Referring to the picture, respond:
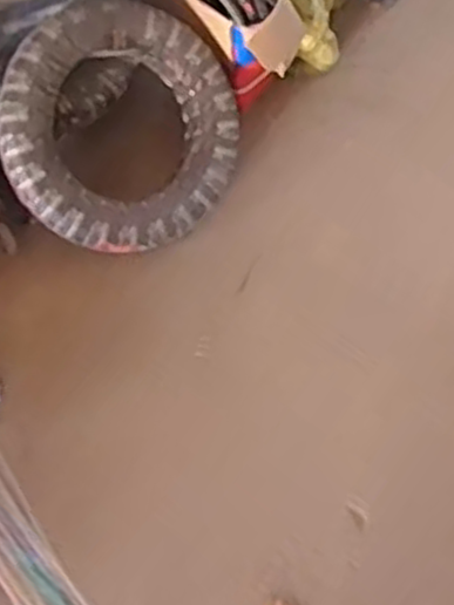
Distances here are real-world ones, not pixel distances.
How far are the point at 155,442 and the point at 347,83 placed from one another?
3.107 ft

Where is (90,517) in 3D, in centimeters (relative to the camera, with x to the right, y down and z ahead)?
(-22.7, 35.5, 149.0)

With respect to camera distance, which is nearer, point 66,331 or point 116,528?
point 116,528

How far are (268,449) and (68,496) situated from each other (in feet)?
1.153

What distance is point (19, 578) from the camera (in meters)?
0.502

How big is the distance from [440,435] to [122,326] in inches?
24.39

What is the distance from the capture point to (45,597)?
50.8 cm

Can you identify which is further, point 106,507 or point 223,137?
point 223,137

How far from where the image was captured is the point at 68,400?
1.625 meters

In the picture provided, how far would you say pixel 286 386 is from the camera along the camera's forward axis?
1.623m

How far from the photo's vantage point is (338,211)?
5.933 ft

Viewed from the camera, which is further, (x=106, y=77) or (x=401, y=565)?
(x=106, y=77)

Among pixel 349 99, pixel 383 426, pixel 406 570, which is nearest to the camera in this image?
pixel 406 570

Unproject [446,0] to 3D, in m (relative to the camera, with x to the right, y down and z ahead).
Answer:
(0.545, -0.748, 2.108)

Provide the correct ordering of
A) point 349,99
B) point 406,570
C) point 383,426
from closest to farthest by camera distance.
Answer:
point 406,570
point 383,426
point 349,99

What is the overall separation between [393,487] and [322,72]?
969 mm

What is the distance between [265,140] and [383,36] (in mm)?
441

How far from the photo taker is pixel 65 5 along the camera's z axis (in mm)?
1635

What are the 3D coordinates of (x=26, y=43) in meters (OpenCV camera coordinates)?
(-0.379, -0.487, 1.586)

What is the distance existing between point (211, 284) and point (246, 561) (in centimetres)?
52.6

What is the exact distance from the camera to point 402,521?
1.486 meters

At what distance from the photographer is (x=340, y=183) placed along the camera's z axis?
1.834m

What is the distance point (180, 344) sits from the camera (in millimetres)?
1677
